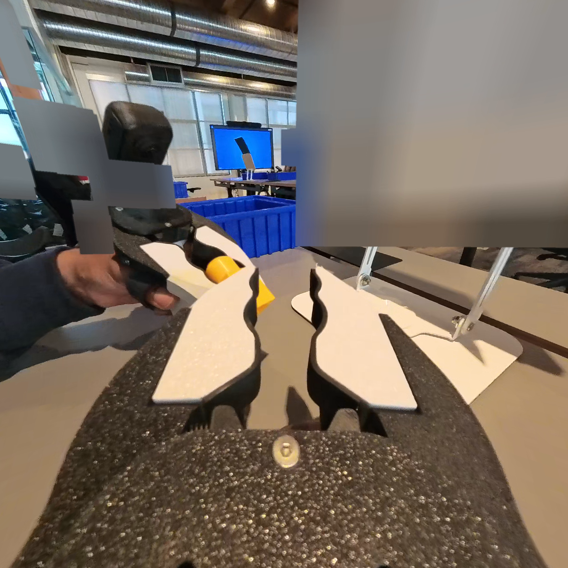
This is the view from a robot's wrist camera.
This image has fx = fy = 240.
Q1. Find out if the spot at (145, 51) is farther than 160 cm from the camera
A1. yes

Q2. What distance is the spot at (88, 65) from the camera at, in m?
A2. 4.727 m

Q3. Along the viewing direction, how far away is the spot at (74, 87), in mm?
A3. 4643 mm

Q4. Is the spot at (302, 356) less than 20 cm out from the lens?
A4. no

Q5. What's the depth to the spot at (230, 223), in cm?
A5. 46.3 cm

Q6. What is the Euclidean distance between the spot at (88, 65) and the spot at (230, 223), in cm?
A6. 709.1 cm

